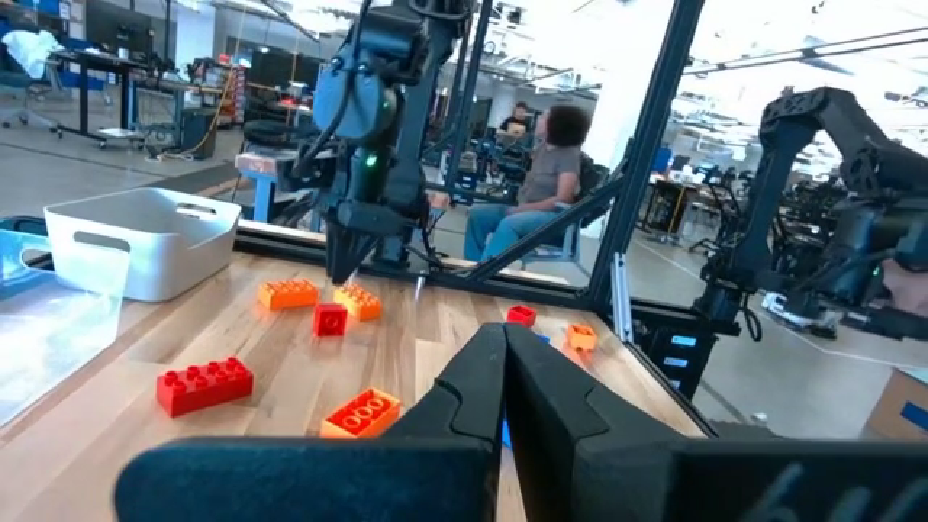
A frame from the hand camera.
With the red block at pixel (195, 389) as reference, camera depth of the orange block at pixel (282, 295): farther.
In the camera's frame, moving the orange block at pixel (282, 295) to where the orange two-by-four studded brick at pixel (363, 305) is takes 3.7 inches to the right, 0.5 inches down and 0.8 inches forward.
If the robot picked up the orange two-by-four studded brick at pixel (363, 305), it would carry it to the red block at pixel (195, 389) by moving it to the left in the frame.
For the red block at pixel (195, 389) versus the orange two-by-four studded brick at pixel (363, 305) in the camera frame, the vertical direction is down.
